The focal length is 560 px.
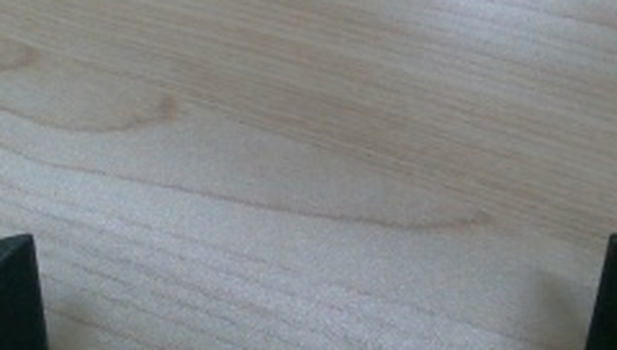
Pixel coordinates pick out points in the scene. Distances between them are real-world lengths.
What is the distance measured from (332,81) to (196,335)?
59mm

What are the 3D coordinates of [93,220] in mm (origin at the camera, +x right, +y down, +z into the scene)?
(-41, 8, 103)

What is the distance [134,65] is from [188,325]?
0.187ft

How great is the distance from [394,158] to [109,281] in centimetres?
5.9

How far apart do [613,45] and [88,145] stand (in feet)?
0.369

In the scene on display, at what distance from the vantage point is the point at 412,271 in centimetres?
10.2

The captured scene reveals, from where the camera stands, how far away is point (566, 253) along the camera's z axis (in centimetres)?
10.5

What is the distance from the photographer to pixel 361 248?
0.103m

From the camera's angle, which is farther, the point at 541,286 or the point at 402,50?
the point at 402,50

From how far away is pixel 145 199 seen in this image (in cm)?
10.5

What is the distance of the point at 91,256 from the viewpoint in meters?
0.099

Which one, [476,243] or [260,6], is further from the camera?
[260,6]

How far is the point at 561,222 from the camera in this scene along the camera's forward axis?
0.353 feet

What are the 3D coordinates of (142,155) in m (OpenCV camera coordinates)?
(-0.033, -0.004, 0.109)

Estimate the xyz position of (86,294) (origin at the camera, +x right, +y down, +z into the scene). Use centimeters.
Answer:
(-4.0, 2.1, 9.6)

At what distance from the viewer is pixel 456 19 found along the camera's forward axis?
0.128 meters

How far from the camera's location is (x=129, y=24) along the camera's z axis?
4.85 inches

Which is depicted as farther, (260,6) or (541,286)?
(260,6)

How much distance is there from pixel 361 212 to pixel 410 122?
0.023 meters

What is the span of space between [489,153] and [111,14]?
8.6 centimetres

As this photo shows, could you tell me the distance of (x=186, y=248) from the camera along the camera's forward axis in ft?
0.332
